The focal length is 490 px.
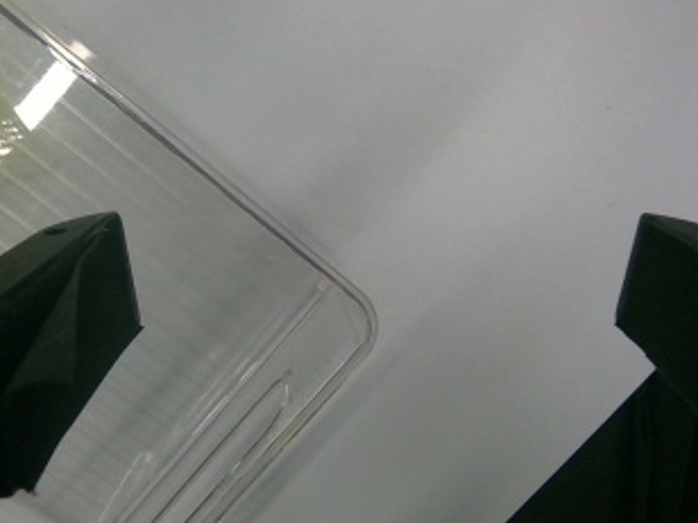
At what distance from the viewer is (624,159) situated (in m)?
0.195

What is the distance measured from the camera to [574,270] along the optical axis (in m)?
0.200

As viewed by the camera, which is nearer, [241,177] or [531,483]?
[241,177]

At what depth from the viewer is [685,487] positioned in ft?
0.739

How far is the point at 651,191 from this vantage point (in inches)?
7.82

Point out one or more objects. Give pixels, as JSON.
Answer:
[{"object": "clear plastic tray", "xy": [214, 318]}]

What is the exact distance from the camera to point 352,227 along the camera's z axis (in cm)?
18.5

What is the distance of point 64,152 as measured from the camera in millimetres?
168

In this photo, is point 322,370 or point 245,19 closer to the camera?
point 245,19

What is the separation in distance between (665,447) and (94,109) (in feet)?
0.894

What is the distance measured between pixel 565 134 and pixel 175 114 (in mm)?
146

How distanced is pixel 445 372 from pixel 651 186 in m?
0.114

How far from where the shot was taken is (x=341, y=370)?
0.639 feet

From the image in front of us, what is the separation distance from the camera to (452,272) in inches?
7.62

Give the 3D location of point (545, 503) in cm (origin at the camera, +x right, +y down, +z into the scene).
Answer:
(8.7, 10.8, 21.7)

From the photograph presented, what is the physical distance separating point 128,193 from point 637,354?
21.6 centimetres

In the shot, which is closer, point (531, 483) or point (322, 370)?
point (322, 370)

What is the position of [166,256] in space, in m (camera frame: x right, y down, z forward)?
(-0.066, -0.002, 0.178)
